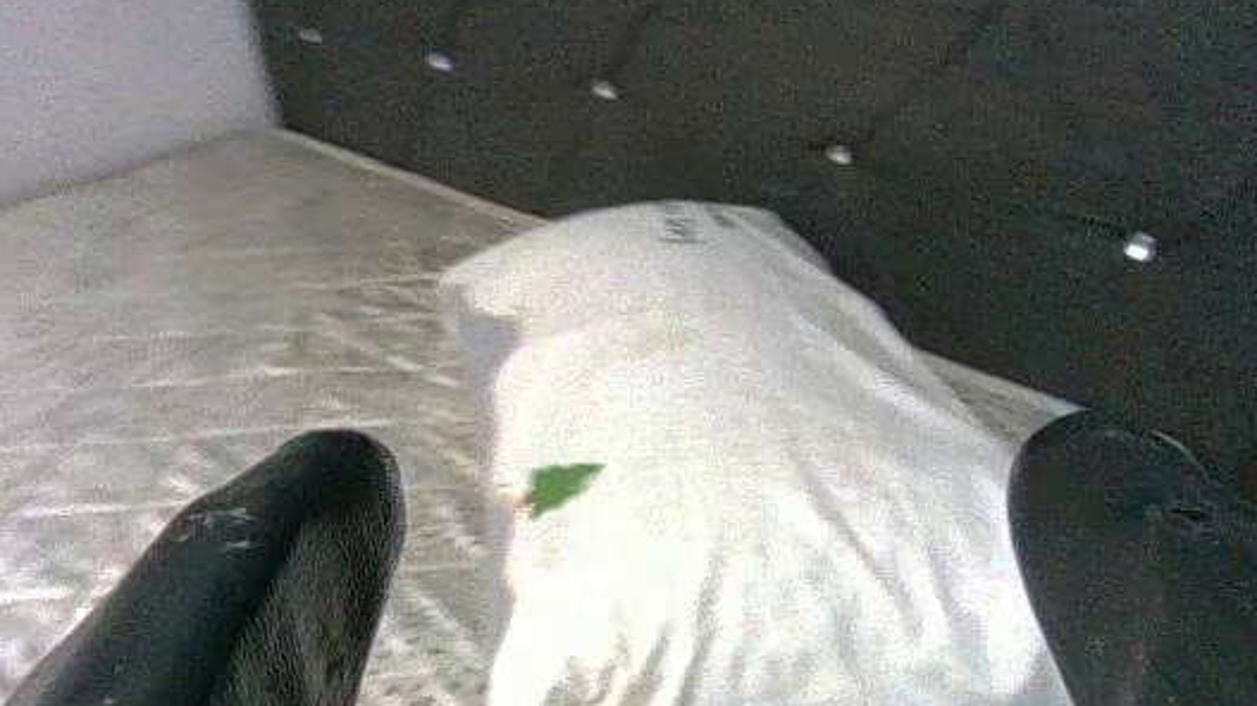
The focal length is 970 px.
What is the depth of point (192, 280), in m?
1.030
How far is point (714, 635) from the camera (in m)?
0.472
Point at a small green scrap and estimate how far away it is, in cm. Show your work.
Location: (564, 485)
Edge pixels: (523, 499), (601, 464)
Apparent span = sqrt((601 - 523)**2 + (499 - 464)**2) = 85 px
Real span ~ 4.9 cm
Distance = focal length * real span / apparent span = 970 * 4.9 / 85 = 55.9 cm
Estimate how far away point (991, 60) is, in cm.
75.6
